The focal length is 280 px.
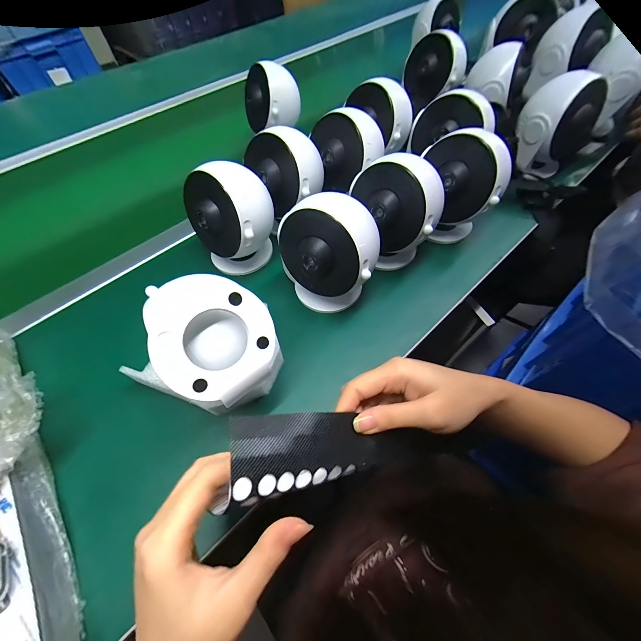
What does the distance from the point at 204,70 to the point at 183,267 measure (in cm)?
90.0

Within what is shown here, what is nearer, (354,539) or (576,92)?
(354,539)

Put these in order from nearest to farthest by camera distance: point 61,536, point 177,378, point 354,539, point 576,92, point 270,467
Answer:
point 270,467, point 177,378, point 61,536, point 354,539, point 576,92

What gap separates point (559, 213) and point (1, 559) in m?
0.722

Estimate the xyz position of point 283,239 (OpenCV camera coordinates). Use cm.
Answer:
(-4.0, -8.8, 30.7)

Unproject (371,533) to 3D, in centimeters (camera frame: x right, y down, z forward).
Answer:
(5.5, 23.4, 31.0)

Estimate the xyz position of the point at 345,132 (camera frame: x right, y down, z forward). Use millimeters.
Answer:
(31, -239, 359)

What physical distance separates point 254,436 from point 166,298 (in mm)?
139

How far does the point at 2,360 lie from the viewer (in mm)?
298

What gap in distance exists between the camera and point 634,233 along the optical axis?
0.289m

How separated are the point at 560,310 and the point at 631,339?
279 millimetres

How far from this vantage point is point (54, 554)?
0.221 metres

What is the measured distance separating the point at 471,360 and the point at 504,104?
0.849m

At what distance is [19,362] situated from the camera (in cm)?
32.2

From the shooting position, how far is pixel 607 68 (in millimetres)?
383

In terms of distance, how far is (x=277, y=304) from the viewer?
0.360 metres

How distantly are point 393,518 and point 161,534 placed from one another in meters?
0.261

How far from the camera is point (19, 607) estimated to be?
0.190 metres

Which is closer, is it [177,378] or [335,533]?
[177,378]

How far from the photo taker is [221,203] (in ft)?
1.018

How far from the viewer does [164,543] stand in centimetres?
13.5

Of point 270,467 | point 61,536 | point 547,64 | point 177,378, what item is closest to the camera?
point 270,467

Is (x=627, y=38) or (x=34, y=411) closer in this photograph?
(x=34, y=411)
